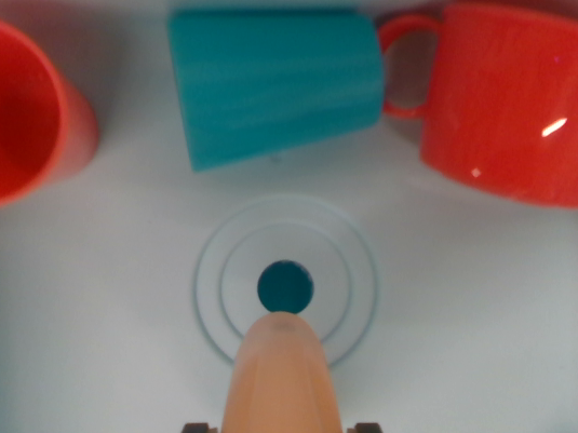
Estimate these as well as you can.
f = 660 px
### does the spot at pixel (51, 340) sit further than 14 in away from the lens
nope

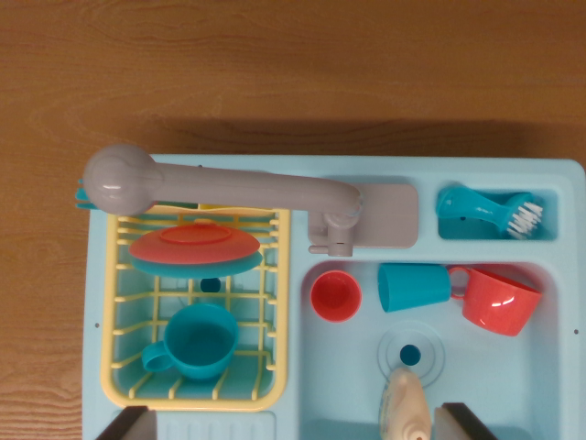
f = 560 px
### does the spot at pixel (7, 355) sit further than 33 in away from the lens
nope

